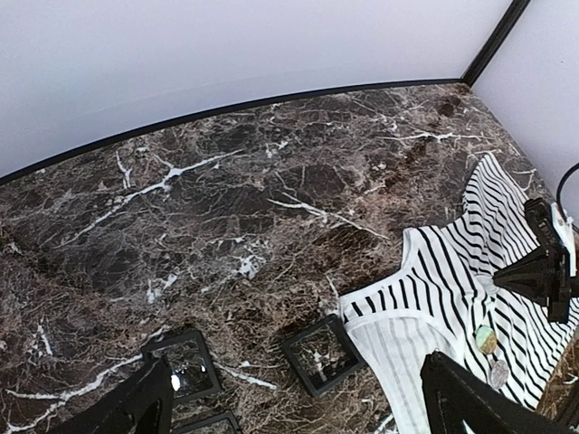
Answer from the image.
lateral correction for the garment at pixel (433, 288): right
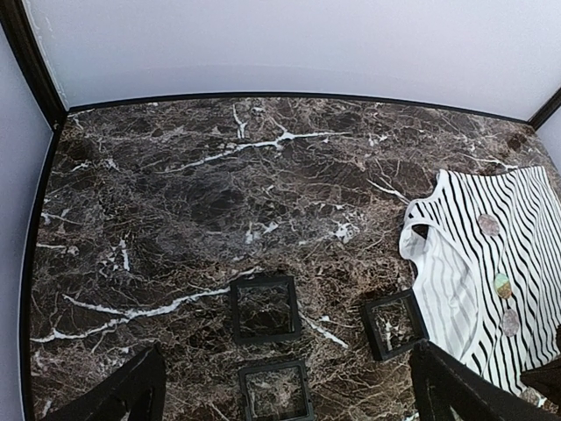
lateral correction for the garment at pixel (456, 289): right
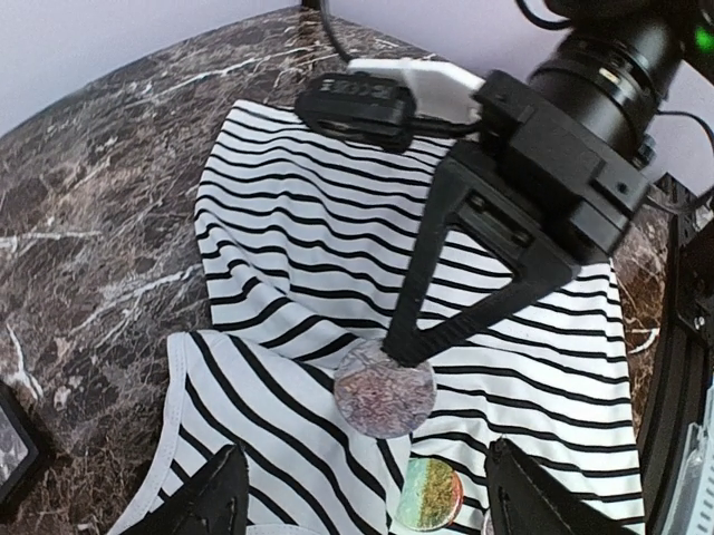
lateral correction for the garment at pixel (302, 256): left
